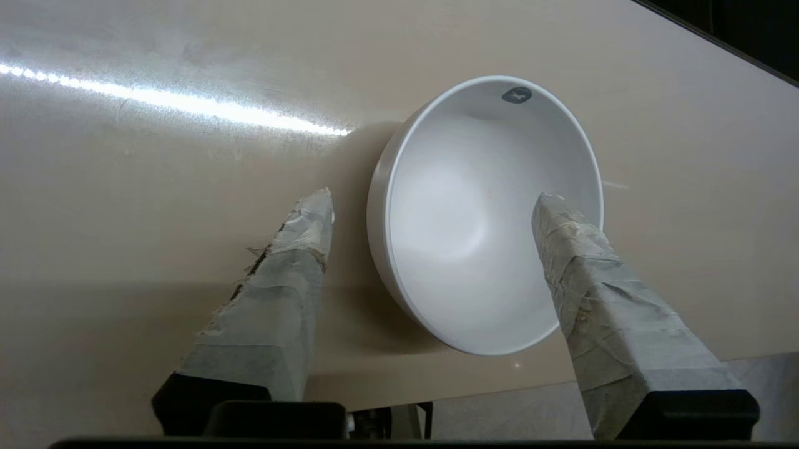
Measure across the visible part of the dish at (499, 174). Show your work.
Physical size ≈ 11.3 cm
Edge pixels: (428, 330), (540, 87)
Apparent size = √((540 - 428)² + (330 - 87)²) = 268 px
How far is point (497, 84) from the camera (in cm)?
16.6
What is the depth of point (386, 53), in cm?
20.7
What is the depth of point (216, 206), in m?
0.173
